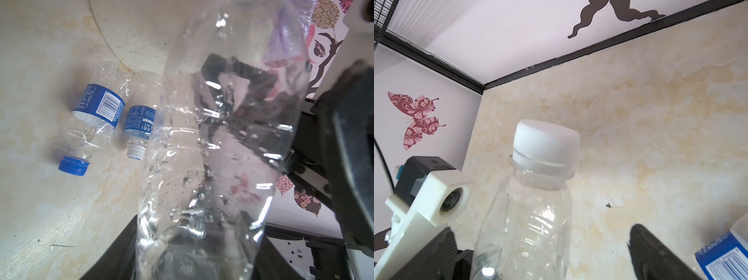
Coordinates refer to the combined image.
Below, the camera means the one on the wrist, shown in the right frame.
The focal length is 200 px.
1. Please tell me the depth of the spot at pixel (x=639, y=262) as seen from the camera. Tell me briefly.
Roughly 3.7 inches.
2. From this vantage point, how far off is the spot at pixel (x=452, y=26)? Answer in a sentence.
It's about 18.9 inches away.
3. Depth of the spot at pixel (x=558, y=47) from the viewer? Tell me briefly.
Maybe 19.7 inches.
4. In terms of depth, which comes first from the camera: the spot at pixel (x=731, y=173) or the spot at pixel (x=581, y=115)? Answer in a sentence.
The nearer one is the spot at pixel (x=731, y=173).
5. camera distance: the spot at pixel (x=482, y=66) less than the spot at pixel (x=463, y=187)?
no
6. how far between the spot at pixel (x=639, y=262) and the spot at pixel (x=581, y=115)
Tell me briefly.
Just about 13.0 inches.
